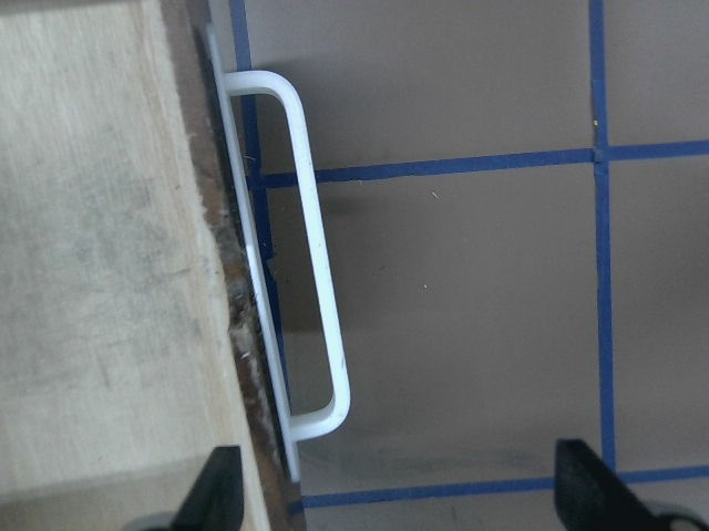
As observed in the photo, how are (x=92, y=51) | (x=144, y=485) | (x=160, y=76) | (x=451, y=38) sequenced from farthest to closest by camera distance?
(x=451, y=38) → (x=144, y=485) → (x=92, y=51) → (x=160, y=76)

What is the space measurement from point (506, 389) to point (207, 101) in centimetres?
29.3

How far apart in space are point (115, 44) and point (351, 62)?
156 millimetres

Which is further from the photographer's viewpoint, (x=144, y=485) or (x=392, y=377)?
(x=392, y=377)

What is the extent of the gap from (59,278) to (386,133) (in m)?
0.218

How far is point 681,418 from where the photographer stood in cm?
38.0

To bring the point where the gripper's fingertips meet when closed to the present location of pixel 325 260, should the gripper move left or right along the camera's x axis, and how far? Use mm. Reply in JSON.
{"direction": "left", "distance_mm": 28}

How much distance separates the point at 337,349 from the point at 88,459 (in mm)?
148

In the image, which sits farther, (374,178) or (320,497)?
(320,497)

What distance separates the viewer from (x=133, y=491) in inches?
10.57

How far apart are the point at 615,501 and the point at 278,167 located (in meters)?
0.296

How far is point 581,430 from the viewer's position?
381mm

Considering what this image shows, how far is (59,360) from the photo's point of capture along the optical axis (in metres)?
0.258

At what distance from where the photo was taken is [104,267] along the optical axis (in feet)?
0.838

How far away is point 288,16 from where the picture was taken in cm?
34.4

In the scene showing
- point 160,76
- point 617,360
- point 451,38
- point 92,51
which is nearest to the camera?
point 160,76

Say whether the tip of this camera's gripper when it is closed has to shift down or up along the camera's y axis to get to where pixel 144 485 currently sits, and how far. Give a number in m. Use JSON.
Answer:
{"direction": "down", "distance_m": 0.057}

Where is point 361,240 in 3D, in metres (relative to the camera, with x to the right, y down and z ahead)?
(0.000, -0.015, 0.365)

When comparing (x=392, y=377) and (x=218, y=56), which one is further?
(x=392, y=377)

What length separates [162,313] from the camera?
10.25 inches

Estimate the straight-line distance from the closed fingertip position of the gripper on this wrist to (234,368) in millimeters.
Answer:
76

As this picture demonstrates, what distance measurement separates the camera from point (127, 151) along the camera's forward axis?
0.819ft

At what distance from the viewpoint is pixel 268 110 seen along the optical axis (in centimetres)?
35.4

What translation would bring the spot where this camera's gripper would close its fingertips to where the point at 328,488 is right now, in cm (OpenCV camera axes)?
(-3.6, 11.3, 23.0)

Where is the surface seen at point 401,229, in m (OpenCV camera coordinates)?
(0.029, -0.023, 0.363)

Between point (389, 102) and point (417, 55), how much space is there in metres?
0.036

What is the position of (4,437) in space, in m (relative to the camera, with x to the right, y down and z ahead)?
(-0.182, 0.090, 0.260)
